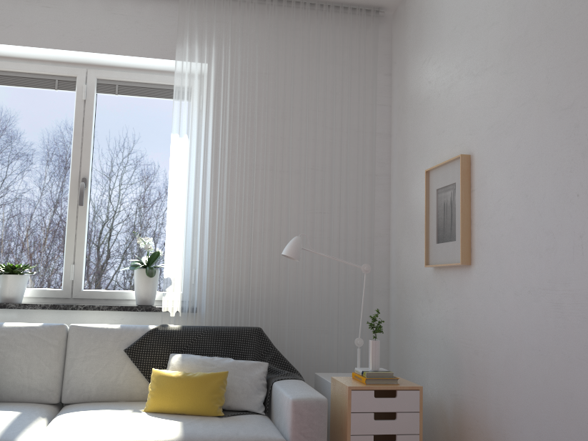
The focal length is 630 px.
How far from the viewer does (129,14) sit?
153 inches

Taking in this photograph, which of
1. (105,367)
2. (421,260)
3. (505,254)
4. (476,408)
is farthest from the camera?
(421,260)

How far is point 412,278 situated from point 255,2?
6.41ft

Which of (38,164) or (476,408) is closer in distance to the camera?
(476,408)

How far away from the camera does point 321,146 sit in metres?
3.95

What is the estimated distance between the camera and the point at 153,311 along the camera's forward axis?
371 centimetres

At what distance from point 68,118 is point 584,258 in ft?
10.3

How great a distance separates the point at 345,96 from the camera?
4027 mm

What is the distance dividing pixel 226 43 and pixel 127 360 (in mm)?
1974

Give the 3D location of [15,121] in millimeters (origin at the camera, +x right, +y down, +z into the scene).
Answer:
(-1740, -615, 3937)

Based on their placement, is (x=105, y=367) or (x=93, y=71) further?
(x=93, y=71)

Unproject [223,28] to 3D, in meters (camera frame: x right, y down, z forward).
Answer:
(-0.44, -1.19, 3.89)

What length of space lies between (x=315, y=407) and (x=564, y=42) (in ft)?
5.76

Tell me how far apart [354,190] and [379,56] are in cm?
94

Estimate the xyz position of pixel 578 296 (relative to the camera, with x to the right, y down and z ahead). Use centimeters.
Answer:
(97, 26, 218)

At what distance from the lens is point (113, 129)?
405cm

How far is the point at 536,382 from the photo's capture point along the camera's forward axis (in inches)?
94.4

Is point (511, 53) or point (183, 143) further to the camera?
point (183, 143)

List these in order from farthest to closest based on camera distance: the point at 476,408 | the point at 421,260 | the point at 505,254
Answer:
the point at 421,260 → the point at 476,408 → the point at 505,254

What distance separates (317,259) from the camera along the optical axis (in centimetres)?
388

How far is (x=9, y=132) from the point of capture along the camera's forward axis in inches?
155

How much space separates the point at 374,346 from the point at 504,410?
63 centimetres

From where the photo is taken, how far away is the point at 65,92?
4.02 metres
